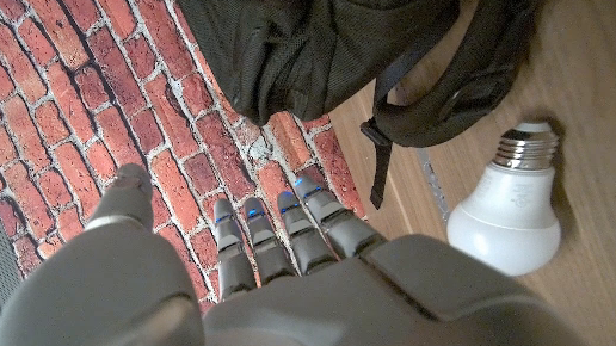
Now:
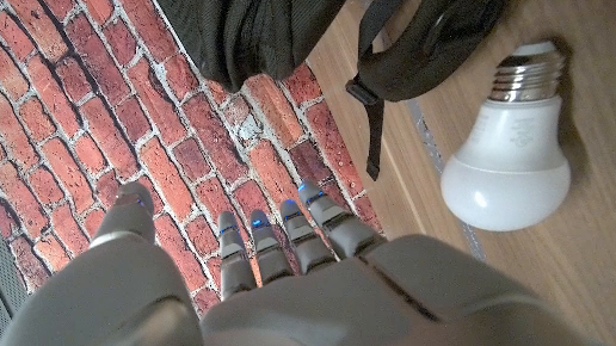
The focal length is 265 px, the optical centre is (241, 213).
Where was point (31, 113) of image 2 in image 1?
[46, 117]
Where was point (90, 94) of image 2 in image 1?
[106, 104]
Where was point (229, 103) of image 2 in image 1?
[242, 123]
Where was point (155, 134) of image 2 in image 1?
[168, 147]
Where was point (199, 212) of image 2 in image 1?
[205, 225]
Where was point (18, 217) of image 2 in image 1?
[24, 217]
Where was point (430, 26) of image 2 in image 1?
[447, 99]
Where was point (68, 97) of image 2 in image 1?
[85, 104]
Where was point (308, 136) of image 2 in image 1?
[315, 161]
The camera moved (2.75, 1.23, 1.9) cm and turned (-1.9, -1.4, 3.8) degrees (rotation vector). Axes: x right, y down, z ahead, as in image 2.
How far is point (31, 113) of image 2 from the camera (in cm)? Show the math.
Match in image 1: (46, 117)
Lens distortion: small, but non-square pixels can throw off triangulation
Depth by eye: about 62.3 cm
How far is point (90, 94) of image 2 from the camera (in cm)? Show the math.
Match in image 1: (106, 104)
Lens distortion: small, but non-square pixels can throw off triangulation
Depth by eye: about 60.0 cm
